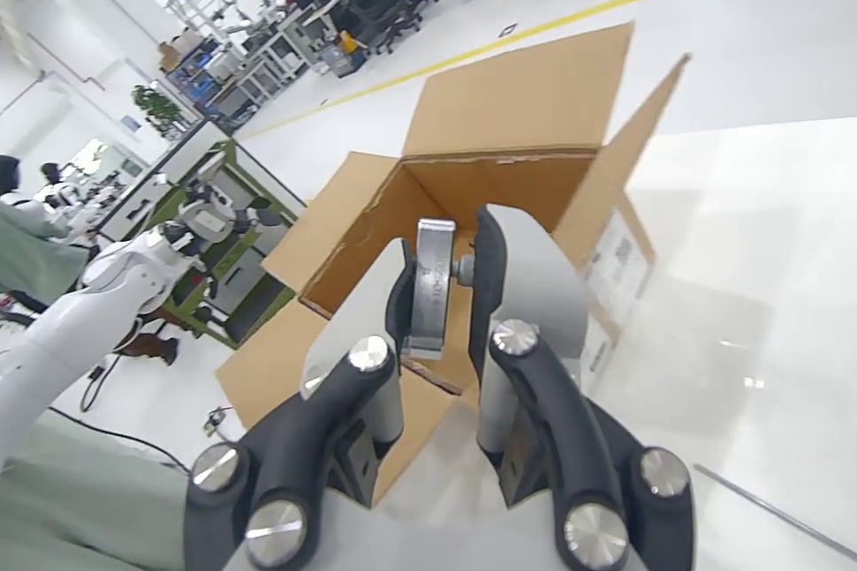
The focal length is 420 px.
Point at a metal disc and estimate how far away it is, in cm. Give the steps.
Location: (429, 311)
Endpoints: (422, 358), (438, 219)
Size in the image = sqrt((438 - 422)**2 + (358 - 219)**2) = 140 px
True size ~ 4.1 cm
Depth = focal length * true size / size in the image = 420 * 4.1 / 140 = 12.3 cm
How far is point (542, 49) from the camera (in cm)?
42.6
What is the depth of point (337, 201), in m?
0.60
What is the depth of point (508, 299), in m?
0.10
